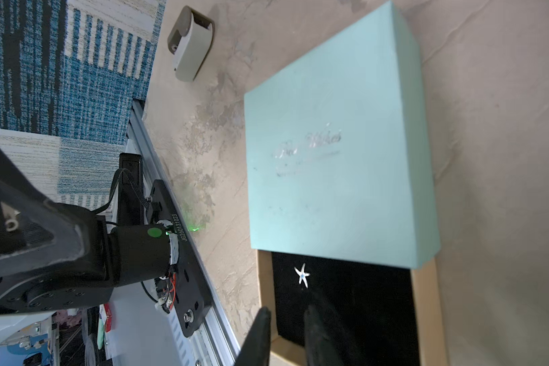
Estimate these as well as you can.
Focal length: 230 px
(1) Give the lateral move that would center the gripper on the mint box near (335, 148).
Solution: Just about 2.0 cm right.
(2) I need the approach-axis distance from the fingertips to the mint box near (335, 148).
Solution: Around 3.2 cm forward.
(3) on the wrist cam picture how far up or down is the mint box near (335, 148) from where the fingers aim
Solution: 6.0 cm up.
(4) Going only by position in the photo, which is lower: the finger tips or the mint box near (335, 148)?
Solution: In the photo, the finger tips appear lower than the mint box near (335, 148).
